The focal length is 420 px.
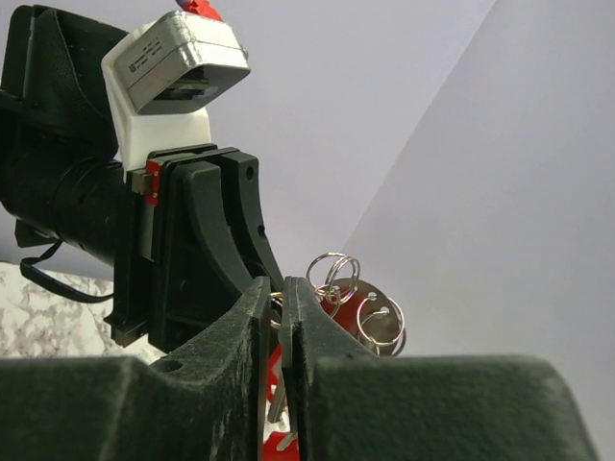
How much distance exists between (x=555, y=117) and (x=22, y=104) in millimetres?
738

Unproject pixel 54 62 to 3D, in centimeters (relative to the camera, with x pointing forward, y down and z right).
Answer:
(21.1, -8.7, -13.1)

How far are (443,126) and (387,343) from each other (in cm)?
77.7

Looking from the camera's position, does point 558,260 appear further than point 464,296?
No

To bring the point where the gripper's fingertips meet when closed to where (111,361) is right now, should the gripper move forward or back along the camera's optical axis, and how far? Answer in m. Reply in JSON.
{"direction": "back", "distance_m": 0.115}

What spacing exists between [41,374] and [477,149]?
847 mm

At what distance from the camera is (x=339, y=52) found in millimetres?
762

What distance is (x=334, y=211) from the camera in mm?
955

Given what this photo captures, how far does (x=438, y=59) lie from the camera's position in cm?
86.6

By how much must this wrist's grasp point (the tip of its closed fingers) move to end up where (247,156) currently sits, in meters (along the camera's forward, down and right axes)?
(0.072, -0.059, -0.022)

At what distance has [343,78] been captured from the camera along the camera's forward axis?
0.792 metres

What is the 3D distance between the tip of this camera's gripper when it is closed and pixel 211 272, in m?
0.059

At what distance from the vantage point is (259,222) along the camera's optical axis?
222 mm

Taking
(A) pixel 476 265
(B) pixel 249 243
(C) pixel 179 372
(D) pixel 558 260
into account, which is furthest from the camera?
(A) pixel 476 265

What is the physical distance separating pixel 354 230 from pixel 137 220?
2.754 ft

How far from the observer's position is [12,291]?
596 millimetres

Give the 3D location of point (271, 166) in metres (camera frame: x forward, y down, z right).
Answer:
(0.821, -0.126, -0.072)

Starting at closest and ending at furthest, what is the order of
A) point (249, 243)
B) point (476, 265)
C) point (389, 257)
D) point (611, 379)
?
point (249, 243)
point (611, 379)
point (476, 265)
point (389, 257)

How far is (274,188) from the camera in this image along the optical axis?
84.9 centimetres

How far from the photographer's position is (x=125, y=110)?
171 mm

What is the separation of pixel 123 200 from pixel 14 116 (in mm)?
112

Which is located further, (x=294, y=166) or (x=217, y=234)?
(x=294, y=166)

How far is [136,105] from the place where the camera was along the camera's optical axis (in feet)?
0.553

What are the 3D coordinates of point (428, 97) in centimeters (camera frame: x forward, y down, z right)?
(90.5, -28.8, 26.0)

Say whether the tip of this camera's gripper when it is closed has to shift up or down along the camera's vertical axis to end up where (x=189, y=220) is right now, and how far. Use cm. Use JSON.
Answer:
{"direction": "up", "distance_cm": 2.4}

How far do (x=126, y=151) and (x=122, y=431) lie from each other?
0.165m

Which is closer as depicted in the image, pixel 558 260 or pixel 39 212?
pixel 39 212
